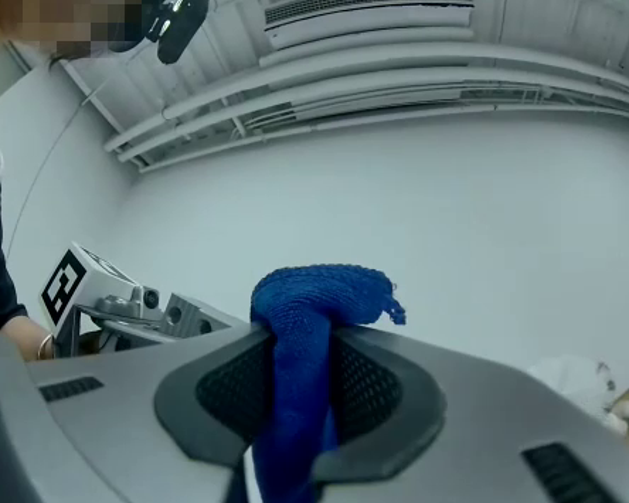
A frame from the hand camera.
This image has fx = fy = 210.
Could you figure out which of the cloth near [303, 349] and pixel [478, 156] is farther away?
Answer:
pixel [478, 156]
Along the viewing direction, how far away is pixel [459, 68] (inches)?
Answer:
35.1 inches
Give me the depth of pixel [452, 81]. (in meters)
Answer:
1.015 meters
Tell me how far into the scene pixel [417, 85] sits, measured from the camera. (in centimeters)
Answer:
111.0 centimeters
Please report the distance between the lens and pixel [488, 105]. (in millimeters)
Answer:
1035 millimeters
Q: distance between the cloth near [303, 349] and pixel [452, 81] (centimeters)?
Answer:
175.1 centimeters
